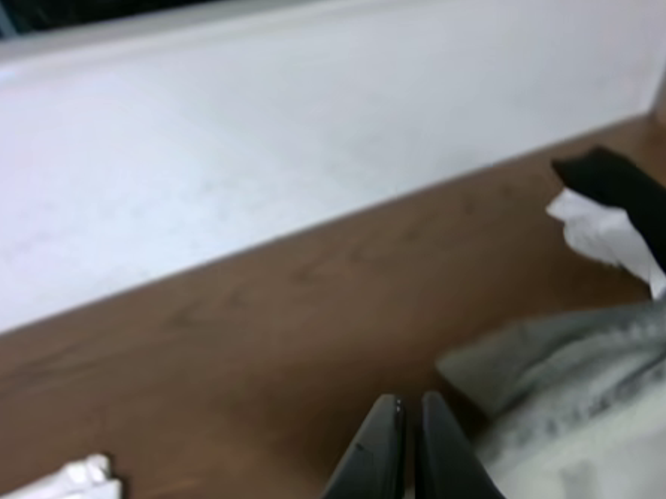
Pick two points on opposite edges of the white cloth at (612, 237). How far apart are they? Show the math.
Actual size ≈ 21.5 cm
Endpoints: (552, 202), (657, 264)
Size in pixels = √((657 − 552)² + (264 − 202)²) = 122 px
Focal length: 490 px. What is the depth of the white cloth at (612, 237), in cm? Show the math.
Distance from the camera = focal length × actual size / size in pixels = 490 × 21.5 / 122 = 86.4 cm
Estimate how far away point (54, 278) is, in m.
0.708
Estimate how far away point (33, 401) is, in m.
0.647
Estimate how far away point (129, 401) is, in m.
0.646
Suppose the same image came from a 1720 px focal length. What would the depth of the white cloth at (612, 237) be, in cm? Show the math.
Distance from the camera = focal length × actual size / size in pixels = 1720 × 21.5 / 122 = 303.1 cm
